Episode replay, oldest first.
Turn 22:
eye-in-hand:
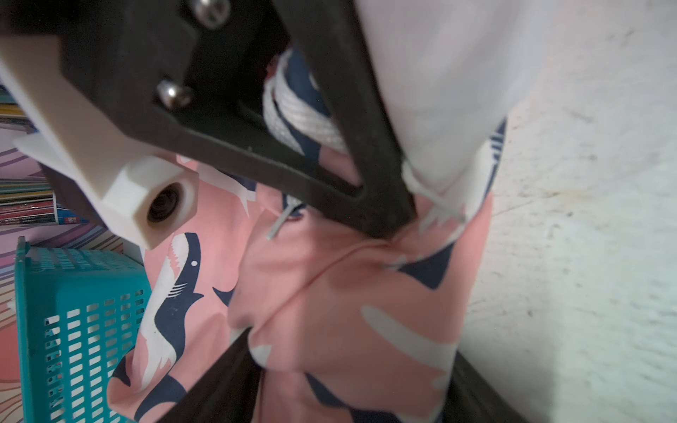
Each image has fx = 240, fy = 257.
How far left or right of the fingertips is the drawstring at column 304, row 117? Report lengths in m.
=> 0.009 metres to the left
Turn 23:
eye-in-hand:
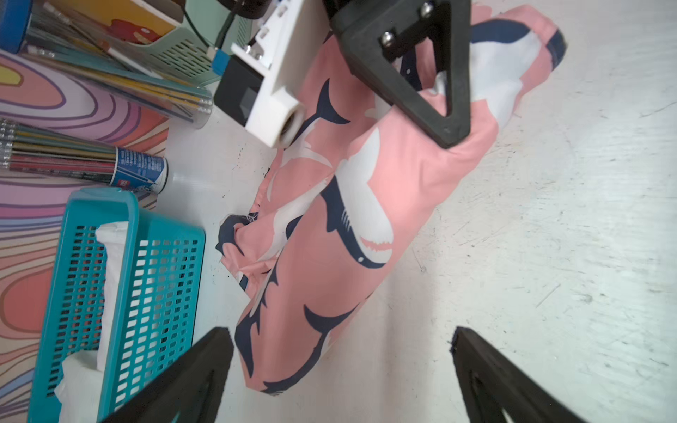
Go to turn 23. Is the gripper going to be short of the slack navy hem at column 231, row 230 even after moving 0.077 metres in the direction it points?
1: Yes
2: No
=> 1
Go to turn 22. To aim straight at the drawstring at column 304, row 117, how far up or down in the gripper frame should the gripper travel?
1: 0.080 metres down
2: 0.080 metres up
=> 2
